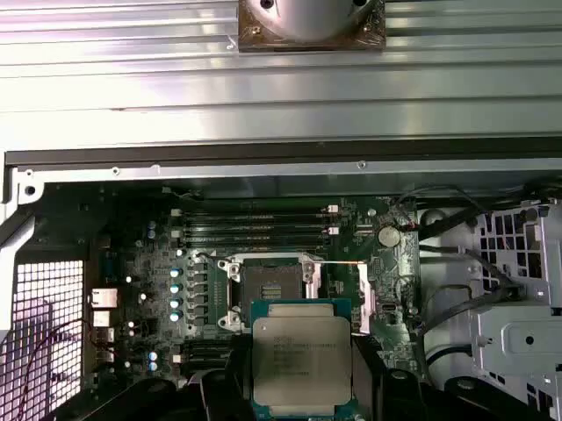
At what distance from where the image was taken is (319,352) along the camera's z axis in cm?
14.9

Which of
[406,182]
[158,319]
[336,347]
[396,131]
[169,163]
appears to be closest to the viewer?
[336,347]

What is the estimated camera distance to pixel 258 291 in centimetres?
33.1

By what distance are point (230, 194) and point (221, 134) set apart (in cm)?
8.4

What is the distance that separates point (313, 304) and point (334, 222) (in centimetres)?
17.5

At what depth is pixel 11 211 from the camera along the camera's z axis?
195mm

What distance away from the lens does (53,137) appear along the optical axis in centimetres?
37.8

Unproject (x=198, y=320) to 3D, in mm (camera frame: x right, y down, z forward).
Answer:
(-78, 100, 326)

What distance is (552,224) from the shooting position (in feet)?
0.835

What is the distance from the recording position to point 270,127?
1.229 feet

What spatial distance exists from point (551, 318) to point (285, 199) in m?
0.230

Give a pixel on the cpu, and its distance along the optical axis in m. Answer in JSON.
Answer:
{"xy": [301, 356], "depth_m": 0.149}

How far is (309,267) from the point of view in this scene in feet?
1.072

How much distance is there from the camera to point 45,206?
0.217m

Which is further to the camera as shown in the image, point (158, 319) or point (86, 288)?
point (158, 319)

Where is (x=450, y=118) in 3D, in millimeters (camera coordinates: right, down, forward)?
(182, -103, 369)

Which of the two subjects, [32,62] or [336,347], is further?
[32,62]

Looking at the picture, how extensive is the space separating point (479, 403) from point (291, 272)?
0.247 meters
